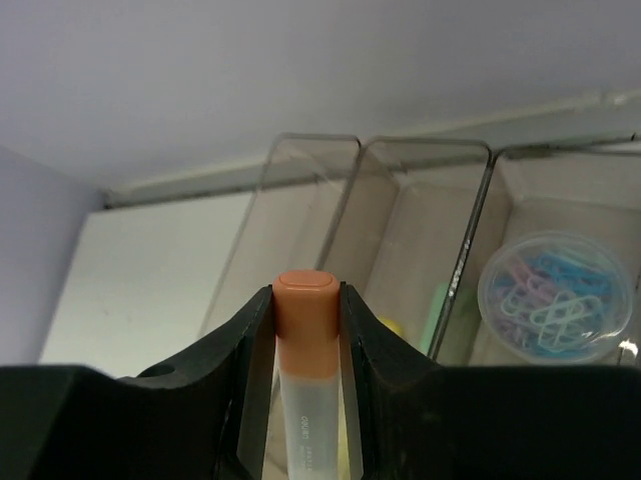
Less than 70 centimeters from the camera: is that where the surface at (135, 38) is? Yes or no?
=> Yes
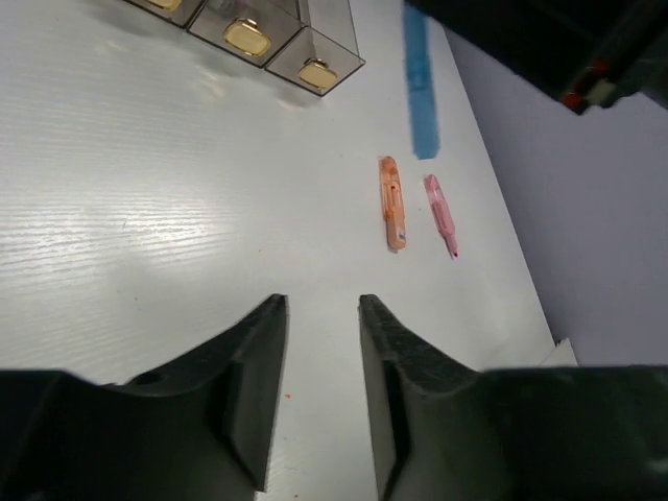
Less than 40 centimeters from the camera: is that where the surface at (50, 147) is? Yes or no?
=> Yes
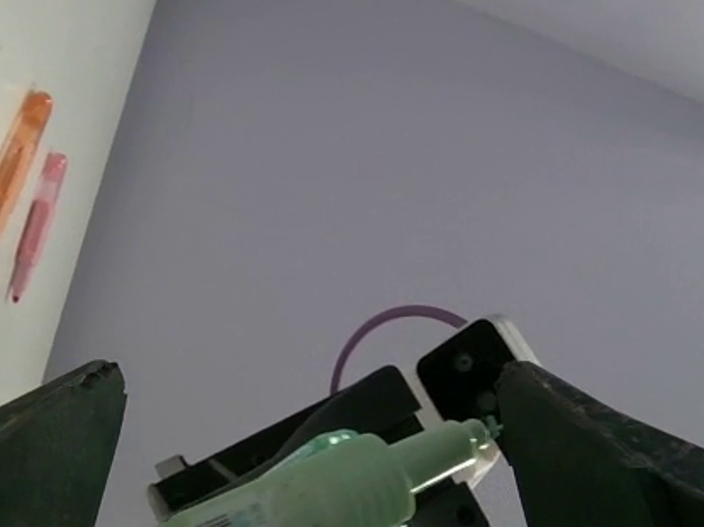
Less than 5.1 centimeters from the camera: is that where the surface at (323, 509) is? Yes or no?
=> No
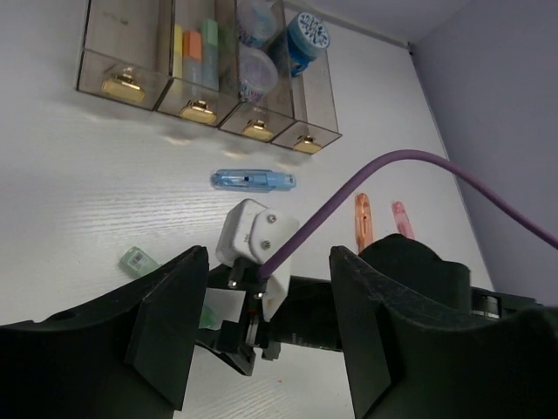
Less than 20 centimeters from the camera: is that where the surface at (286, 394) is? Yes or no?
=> No
